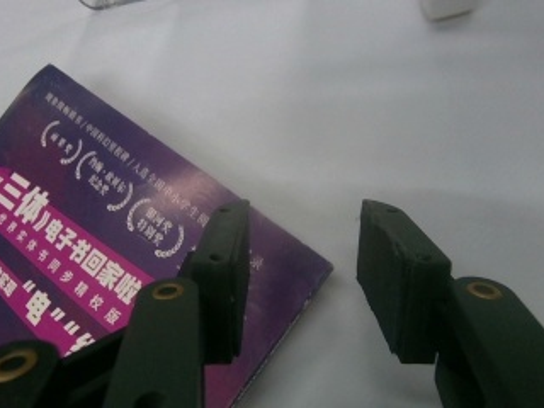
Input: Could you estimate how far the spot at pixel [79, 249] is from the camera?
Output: Its depth is about 0.147 metres.
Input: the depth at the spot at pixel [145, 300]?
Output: I'd estimate 0.066 metres.
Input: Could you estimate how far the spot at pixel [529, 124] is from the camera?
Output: It's roughly 0.121 metres from the lens.
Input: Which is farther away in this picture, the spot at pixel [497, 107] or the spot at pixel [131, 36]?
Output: Probably the spot at pixel [131, 36].
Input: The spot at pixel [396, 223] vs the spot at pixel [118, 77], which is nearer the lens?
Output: Should be the spot at pixel [396, 223].
